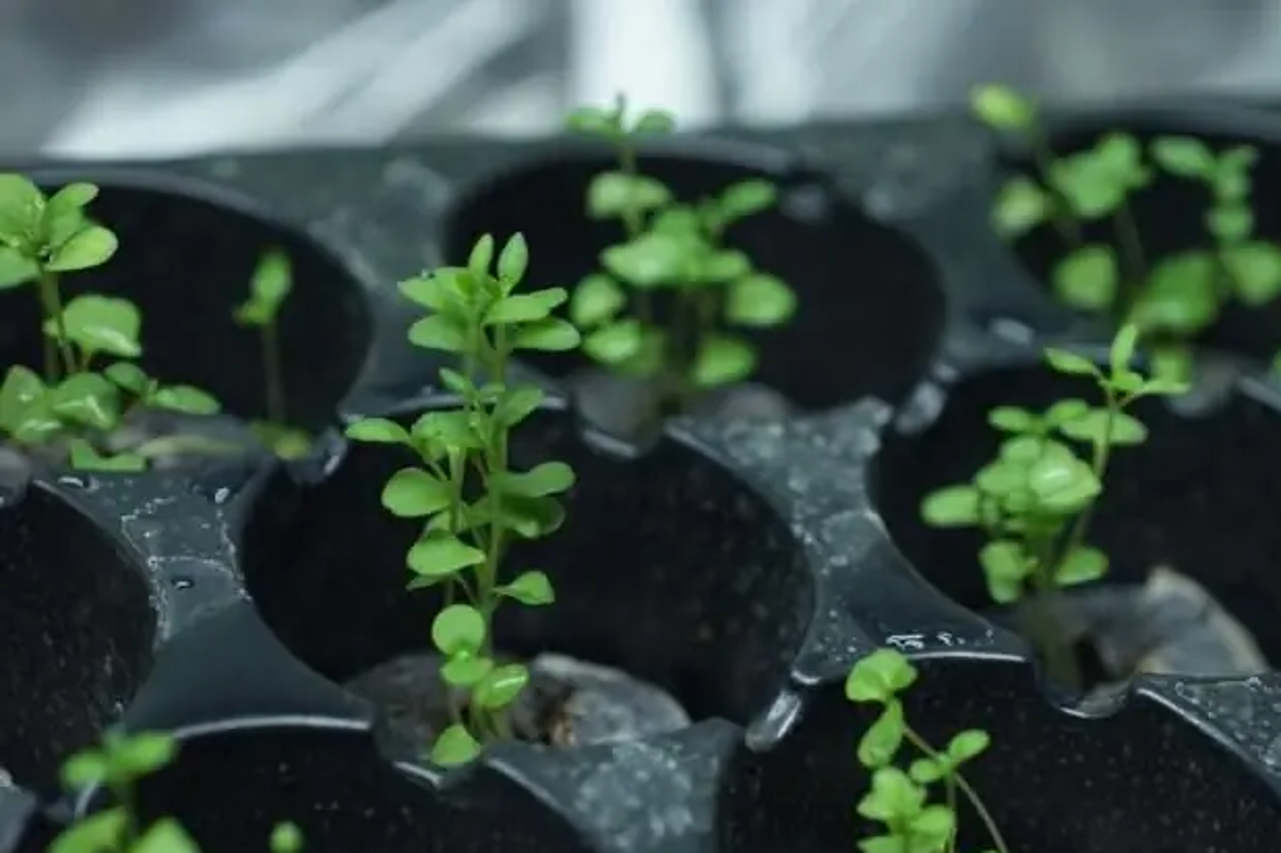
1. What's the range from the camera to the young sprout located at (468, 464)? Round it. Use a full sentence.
The range from the camera to the young sprout located at (468, 464) is 14 inches.
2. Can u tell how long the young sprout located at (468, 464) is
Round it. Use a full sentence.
Taking its longest dimension, the young sprout located at (468, 464) measures about 2 inches.
